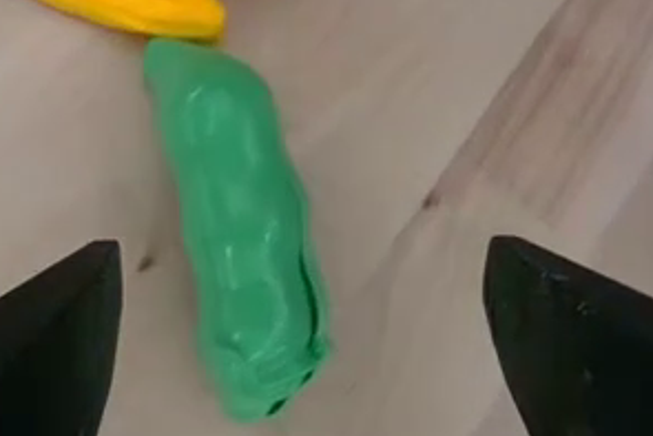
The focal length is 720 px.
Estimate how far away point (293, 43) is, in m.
0.188
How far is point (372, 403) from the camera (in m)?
0.187
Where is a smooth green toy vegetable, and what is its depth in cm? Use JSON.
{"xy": [262, 335], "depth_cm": 15.9}
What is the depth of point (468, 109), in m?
0.193
